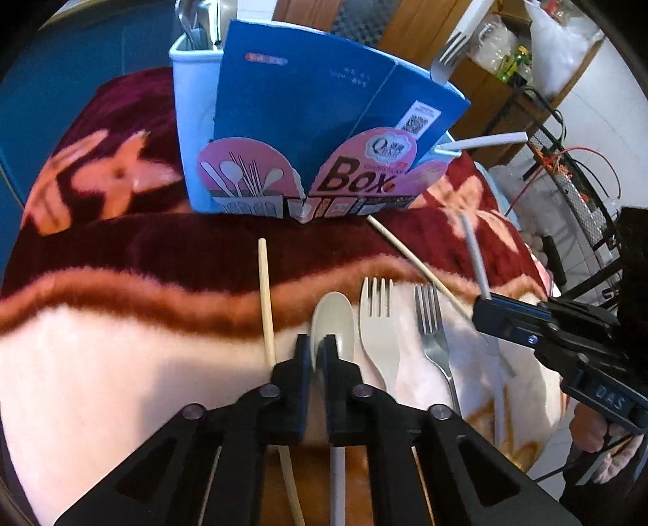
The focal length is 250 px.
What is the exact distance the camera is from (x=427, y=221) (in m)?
0.202

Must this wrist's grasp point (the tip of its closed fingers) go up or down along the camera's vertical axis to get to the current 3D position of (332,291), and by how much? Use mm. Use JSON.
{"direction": "up", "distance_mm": 26}

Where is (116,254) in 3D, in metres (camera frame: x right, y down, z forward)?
(-0.120, -0.013, 0.112)

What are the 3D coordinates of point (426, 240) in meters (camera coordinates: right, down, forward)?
(0.088, -0.029, 0.190)

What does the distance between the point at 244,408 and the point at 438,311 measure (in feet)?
0.462

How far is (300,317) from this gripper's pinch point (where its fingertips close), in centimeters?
1.6

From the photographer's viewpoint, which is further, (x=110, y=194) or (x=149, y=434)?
(x=110, y=194)

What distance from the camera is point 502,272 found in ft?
0.695

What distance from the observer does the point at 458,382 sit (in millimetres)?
141

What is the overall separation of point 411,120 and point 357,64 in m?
0.045

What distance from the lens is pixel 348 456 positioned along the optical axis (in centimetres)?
10.5

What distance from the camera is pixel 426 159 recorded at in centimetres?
13.9

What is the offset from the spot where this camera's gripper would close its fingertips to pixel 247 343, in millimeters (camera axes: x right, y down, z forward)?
(-35, -1, -12)

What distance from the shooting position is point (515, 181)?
437 millimetres

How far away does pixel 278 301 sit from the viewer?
13.1 centimetres

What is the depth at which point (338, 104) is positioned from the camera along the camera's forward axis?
3.45 inches

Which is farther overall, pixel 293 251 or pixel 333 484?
pixel 293 251

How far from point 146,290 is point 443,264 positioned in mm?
208

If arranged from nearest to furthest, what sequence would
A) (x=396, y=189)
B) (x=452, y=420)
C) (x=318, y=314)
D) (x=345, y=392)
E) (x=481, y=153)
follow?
(x=452, y=420), (x=345, y=392), (x=318, y=314), (x=396, y=189), (x=481, y=153)

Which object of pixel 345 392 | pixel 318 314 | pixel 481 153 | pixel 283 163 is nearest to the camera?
pixel 345 392

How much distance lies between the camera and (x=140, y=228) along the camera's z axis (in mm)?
123

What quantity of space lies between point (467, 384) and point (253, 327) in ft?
0.490

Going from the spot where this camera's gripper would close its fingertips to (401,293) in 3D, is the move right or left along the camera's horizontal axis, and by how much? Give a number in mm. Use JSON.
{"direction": "right", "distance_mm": 54}

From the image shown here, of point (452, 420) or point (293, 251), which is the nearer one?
point (452, 420)

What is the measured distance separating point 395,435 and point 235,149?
0.408 ft

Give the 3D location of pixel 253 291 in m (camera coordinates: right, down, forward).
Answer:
(-0.034, 0.008, 0.130)
